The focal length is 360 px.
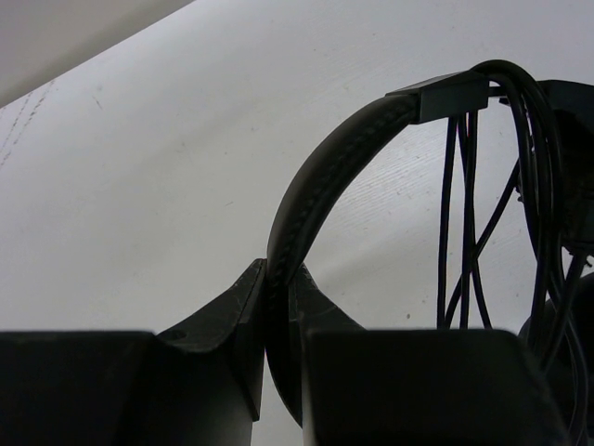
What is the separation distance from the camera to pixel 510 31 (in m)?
0.437

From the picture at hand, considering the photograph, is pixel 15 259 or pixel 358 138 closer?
pixel 358 138

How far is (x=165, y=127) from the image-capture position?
471mm

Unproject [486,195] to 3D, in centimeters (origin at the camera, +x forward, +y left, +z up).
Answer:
(42.4, -22.0, 3.8)

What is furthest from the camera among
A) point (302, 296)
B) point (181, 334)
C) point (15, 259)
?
point (15, 259)

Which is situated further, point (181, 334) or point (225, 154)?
point (225, 154)

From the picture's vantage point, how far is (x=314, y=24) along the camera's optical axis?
46.3cm

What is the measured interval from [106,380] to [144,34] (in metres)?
0.564

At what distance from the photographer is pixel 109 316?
1.500ft

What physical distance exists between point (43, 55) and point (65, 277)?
290 millimetres

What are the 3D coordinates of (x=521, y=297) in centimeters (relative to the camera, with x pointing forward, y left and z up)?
(41.1, -25.3, -7.9)

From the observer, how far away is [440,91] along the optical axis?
10.9 cm

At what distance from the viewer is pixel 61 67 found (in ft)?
1.617

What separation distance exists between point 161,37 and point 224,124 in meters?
0.152

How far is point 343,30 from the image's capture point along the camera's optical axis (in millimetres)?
459

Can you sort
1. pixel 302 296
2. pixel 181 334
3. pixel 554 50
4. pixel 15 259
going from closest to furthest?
pixel 181 334 < pixel 302 296 < pixel 554 50 < pixel 15 259

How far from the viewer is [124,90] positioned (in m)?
0.481

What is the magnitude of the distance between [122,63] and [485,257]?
0.526 m

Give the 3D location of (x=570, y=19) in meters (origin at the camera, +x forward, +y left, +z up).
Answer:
(0.431, -0.324, 0.249)

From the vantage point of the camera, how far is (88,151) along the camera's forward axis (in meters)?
0.479

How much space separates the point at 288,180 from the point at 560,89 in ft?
1.124

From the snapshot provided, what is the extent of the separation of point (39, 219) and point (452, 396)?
1.882 ft

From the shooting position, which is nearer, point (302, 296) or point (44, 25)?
point (302, 296)
